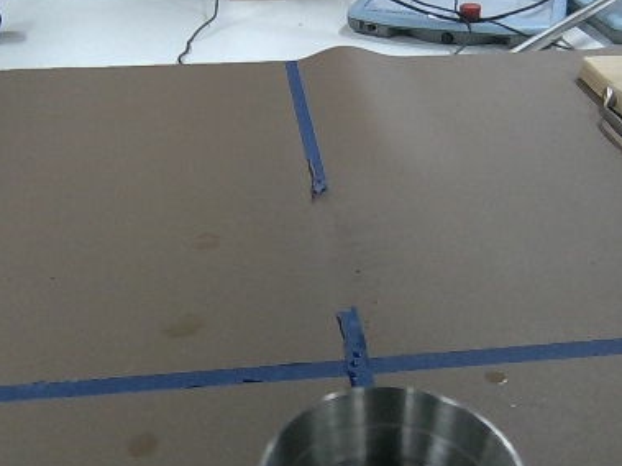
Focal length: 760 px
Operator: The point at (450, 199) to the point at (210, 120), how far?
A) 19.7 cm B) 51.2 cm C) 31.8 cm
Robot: A
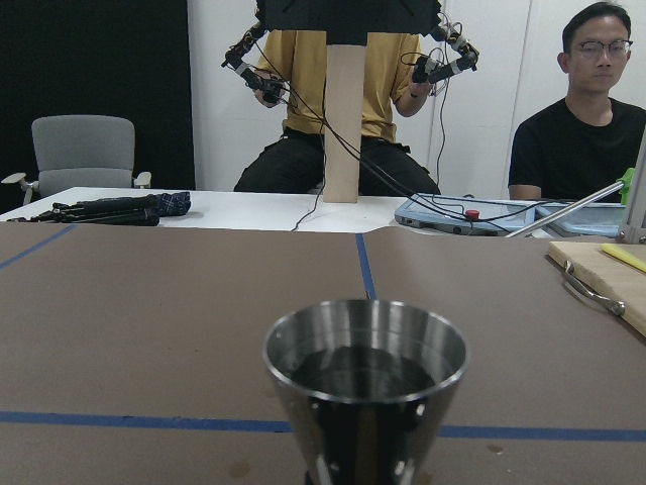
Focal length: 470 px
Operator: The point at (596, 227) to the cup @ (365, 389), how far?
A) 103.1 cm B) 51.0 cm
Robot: A
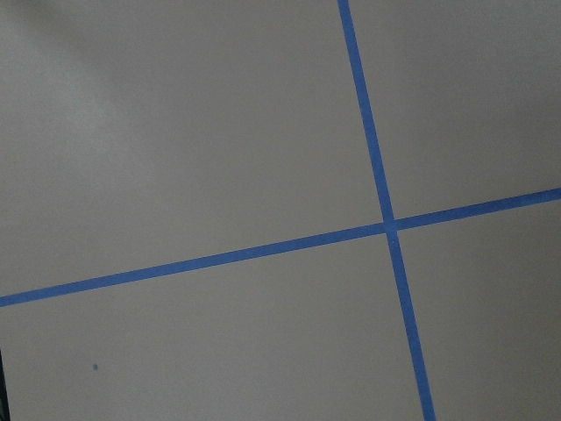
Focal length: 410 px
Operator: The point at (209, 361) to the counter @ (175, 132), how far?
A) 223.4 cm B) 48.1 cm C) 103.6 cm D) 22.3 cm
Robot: D
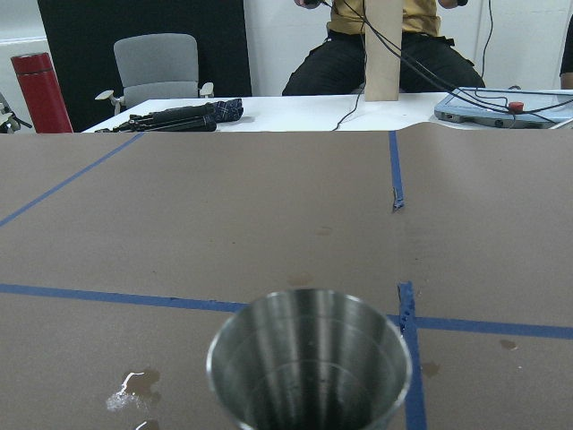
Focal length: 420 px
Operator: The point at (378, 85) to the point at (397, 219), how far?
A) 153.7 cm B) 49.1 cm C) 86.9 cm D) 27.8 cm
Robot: C
